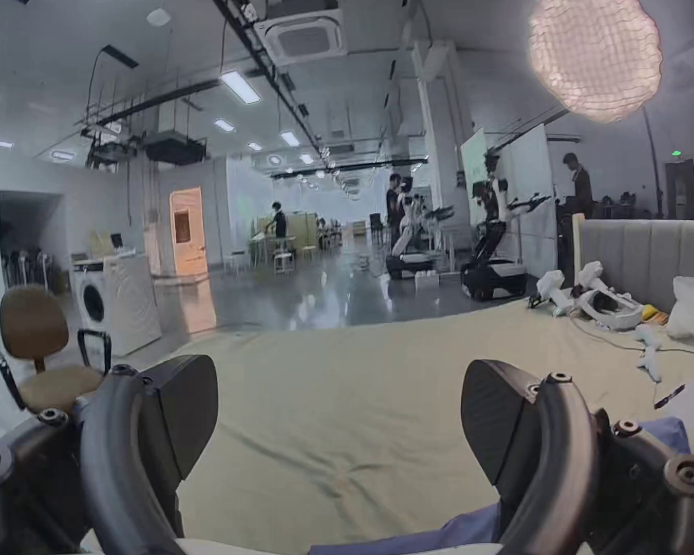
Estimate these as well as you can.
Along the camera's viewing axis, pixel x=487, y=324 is 1.10 m out.
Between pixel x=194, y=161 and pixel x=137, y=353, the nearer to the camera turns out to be pixel x=137, y=353.
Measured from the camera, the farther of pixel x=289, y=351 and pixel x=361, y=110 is pixel x=361, y=110.
